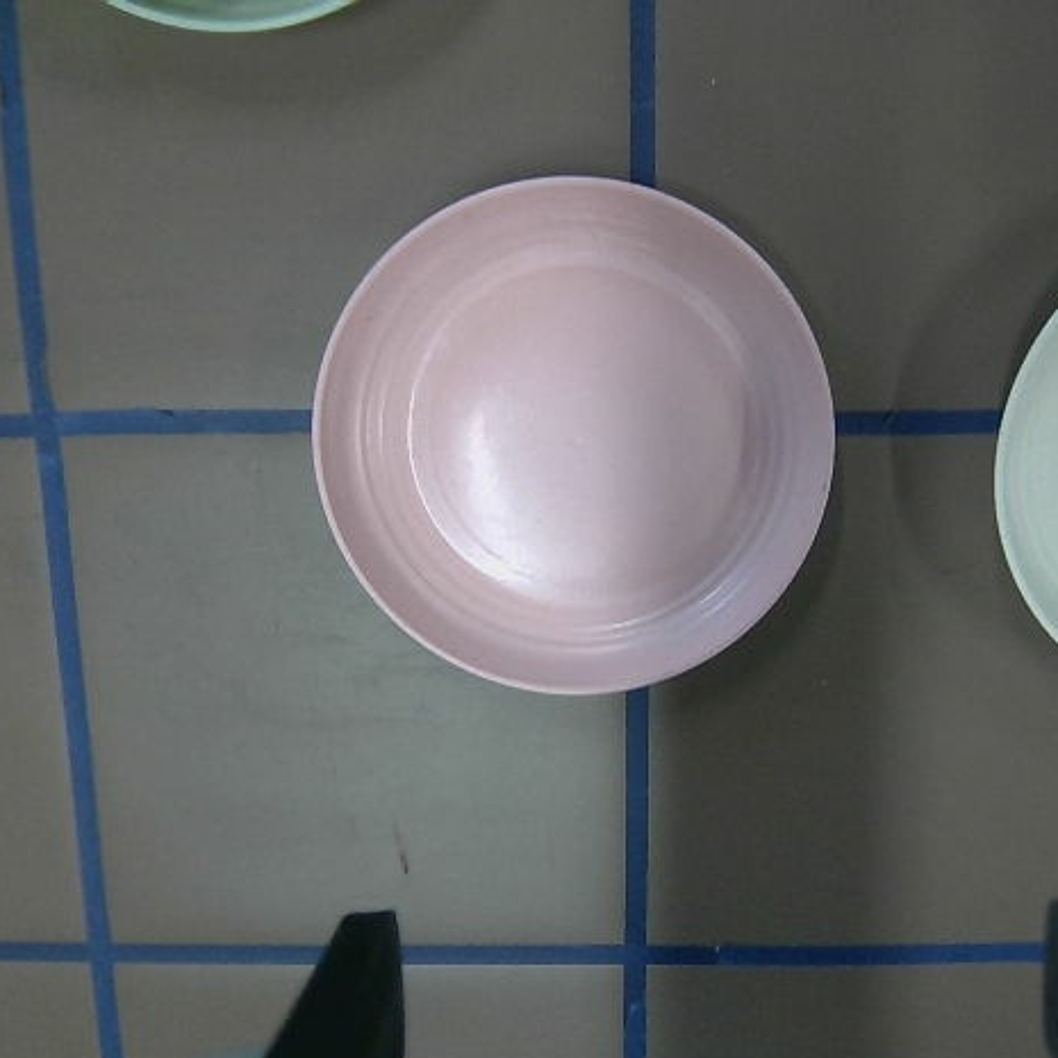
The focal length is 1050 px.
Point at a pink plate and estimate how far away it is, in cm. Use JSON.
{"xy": [574, 422], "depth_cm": 43.0}
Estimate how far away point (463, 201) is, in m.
0.396
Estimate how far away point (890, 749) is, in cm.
46.2
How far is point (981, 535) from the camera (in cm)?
44.2
